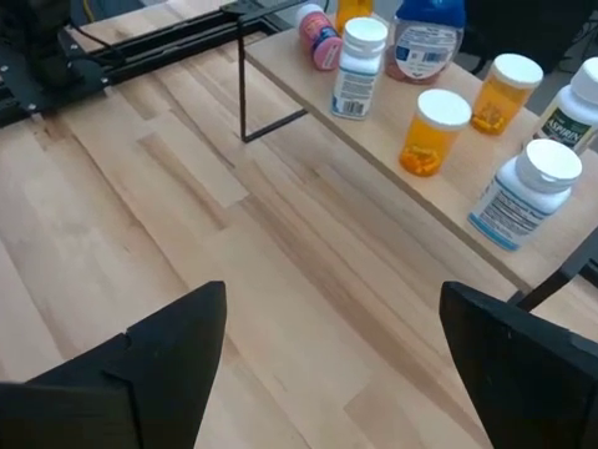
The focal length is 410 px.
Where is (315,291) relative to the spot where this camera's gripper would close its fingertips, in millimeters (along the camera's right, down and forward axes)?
(9, 57, 353)

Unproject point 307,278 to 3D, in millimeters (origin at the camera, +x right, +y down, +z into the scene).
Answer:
(9, 63, 470)

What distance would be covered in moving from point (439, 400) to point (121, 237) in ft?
1.299

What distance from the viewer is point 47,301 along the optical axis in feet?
1.408

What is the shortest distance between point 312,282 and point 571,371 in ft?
1.341

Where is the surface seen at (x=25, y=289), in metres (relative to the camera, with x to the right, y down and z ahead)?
(-0.296, 0.071, 0.435)

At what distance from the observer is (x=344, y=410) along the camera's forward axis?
1.280 feet

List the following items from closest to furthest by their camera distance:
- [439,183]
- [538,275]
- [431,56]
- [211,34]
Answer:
[538,275] < [439,183] < [431,56] < [211,34]

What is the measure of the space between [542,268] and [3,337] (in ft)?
1.667

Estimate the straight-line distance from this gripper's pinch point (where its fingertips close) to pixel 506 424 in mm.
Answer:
47

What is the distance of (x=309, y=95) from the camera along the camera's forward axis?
432 mm

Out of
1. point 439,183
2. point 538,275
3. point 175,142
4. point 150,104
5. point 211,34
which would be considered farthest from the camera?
point 211,34

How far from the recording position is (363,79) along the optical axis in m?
0.374

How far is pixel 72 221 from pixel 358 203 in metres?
0.359

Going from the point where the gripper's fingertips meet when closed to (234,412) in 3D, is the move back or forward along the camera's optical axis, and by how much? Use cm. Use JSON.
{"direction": "forward", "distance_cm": 27.2}

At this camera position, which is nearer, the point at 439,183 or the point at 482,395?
the point at 482,395

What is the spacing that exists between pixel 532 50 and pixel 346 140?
2192mm

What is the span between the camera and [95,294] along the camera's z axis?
43.7 centimetres

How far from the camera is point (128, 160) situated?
55.3cm

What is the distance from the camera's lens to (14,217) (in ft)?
1.592

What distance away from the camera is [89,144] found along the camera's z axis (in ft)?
1.853

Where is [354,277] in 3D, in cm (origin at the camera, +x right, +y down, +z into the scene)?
(6.5, 6.2, 47.7)

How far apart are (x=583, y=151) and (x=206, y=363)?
1.382 feet

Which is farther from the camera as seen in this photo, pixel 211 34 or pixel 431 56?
pixel 211 34

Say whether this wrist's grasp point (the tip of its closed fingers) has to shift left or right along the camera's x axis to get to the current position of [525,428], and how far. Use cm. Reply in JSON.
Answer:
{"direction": "right", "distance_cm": 3.1}

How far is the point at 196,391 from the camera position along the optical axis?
3.28 inches

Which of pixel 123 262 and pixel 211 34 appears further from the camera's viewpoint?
pixel 211 34
